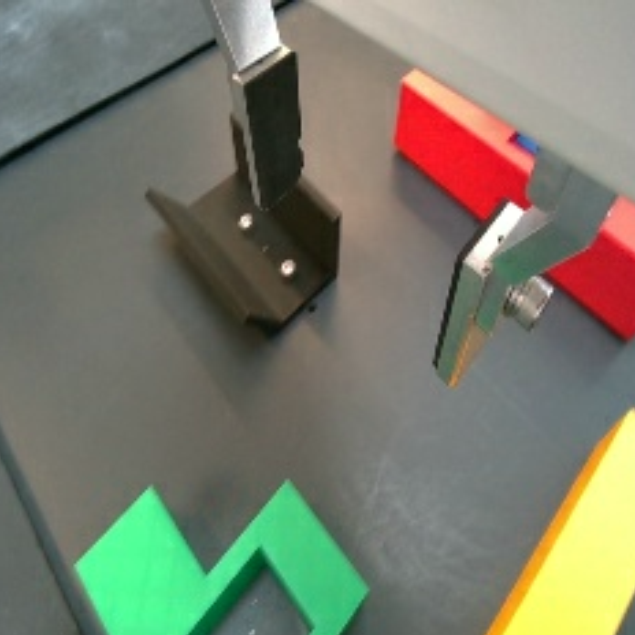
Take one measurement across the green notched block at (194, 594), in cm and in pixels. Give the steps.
Physical size ≈ 13.4 cm
Edges: (92, 599), (366, 587)
Apparent size = √((366 - 92)² + (599 - 587)²) = 274 px
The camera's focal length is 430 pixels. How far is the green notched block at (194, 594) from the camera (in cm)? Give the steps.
Distance = focal length · physical size / apparent size = 430 · 13.4 / 274 = 21.0 cm
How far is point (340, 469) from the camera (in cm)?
26.9
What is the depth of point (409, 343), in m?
0.310
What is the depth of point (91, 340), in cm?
30.3
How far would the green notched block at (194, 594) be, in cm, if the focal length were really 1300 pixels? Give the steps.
Distance = focal length · physical size / apparent size = 1300 · 13.4 / 274 = 63.6 cm
